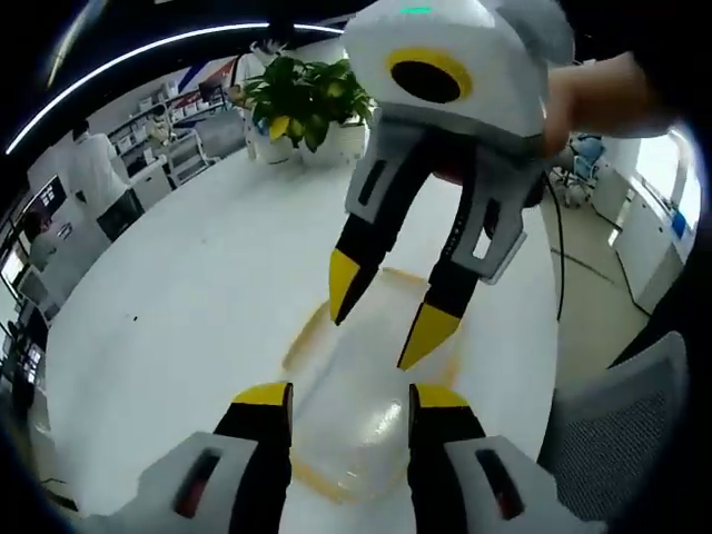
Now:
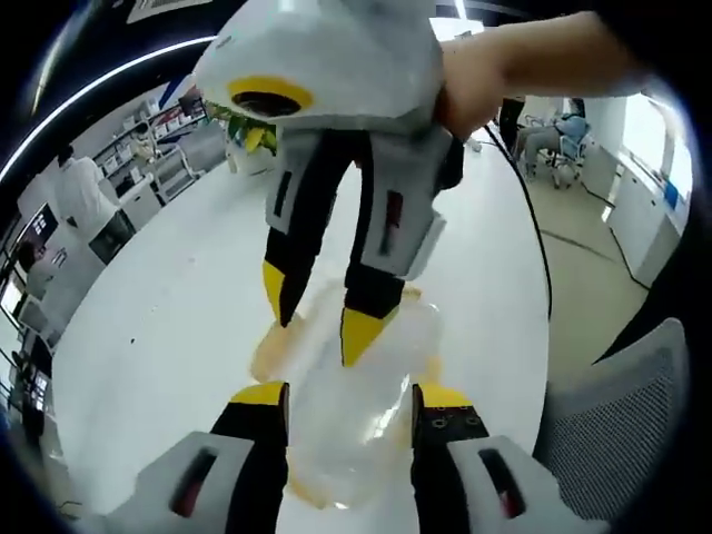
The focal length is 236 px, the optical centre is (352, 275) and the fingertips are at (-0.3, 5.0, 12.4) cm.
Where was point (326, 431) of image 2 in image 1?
[332, 428]
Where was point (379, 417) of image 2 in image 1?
[383, 415]
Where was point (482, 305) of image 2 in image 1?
[499, 315]
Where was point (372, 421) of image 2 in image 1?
[375, 418]
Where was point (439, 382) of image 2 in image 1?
[452, 385]
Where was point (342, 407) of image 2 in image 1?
[349, 403]
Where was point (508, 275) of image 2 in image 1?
[524, 288]
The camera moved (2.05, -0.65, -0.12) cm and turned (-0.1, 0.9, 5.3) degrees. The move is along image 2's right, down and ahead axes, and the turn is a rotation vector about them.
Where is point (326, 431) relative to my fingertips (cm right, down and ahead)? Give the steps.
In image 1: (332, 428)
Lens distortion: too large to triangulate
Depth by eye ≈ 18.3 cm
Right of the camera ≈ -2.4 cm
Down from the camera ≈ 14.5 cm
Offset = (right, down, depth) − fingertips = (-2.4, 14.5, 18.3) − (-0.3, 5.0, 12.4) = (-2.1, 9.5, 5.9) cm
Between the fingers? no
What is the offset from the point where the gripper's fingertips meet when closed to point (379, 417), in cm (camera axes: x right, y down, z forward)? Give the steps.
In image 1: (383, 415)
Lens distortion: too large to triangulate
Depth by eye ≈ 18.8 cm
Right of the camera ≈ 2.5 cm
Down from the camera ≈ 13.1 cm
Offset = (right, down, depth) − fingertips = (2.5, 13.1, 18.8) − (-0.3, 5.0, 12.4) = (2.8, 8.1, 6.4) cm
Between the fingers? no
